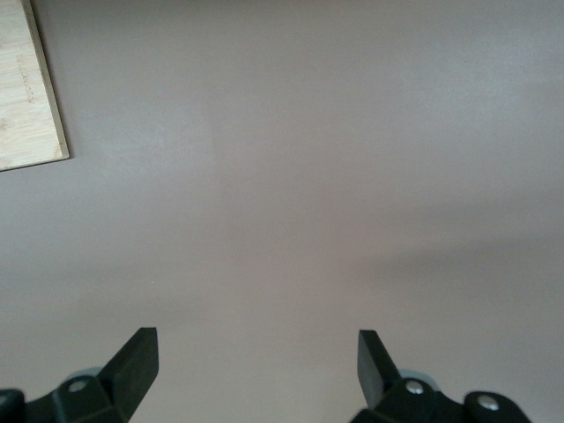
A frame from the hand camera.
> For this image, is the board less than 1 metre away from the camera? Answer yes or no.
Yes.
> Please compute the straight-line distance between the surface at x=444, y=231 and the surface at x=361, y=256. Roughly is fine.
Approximately 0.13 metres.
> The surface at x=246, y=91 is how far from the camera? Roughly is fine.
About 0.50 metres.
